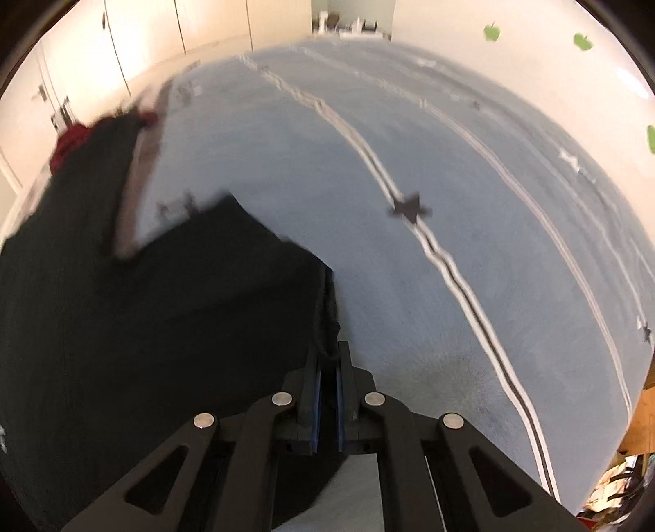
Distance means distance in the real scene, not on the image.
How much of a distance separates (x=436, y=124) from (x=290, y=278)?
32.1cm

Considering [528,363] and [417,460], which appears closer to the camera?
[417,460]

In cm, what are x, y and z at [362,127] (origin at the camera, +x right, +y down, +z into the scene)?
(4.2, -19.8, 27.9)

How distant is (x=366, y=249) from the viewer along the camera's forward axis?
190 millimetres

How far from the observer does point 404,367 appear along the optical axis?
0.148 metres

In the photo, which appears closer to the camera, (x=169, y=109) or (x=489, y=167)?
(x=489, y=167)

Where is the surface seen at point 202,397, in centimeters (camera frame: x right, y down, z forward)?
(-7.3, 6.6, 12.3)

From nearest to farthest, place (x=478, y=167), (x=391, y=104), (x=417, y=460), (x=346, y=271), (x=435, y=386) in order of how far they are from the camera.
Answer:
(x=417, y=460) < (x=435, y=386) < (x=346, y=271) < (x=478, y=167) < (x=391, y=104)

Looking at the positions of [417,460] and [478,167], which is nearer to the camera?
[417,460]

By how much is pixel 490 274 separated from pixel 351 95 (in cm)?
35.2

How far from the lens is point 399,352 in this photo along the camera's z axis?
15.3cm

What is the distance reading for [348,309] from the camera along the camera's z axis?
16.7 centimetres

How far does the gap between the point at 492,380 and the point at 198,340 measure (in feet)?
0.636

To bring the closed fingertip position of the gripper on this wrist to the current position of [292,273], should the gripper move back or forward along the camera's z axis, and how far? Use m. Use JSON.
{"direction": "forward", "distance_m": 0.028}

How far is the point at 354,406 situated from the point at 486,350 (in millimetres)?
131

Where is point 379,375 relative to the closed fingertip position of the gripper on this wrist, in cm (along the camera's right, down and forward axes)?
(3.0, 2.0, 1.7)

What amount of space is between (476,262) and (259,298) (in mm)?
167

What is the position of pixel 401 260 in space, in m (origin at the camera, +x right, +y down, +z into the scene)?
(0.054, -0.016, 0.185)

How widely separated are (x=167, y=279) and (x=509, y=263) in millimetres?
273

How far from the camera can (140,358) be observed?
12.8cm

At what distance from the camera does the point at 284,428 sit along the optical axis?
0.064m

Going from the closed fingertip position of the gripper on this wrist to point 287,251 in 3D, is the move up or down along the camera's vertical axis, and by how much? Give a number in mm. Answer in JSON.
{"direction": "up", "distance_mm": 57}

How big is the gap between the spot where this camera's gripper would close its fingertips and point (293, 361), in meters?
0.022

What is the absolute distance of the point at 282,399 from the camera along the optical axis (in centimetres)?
7.2

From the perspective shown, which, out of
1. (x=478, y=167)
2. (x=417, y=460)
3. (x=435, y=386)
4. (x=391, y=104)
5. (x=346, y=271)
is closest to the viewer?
(x=417, y=460)

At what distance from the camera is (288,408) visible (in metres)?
0.069

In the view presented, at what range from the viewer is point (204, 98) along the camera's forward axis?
371 millimetres
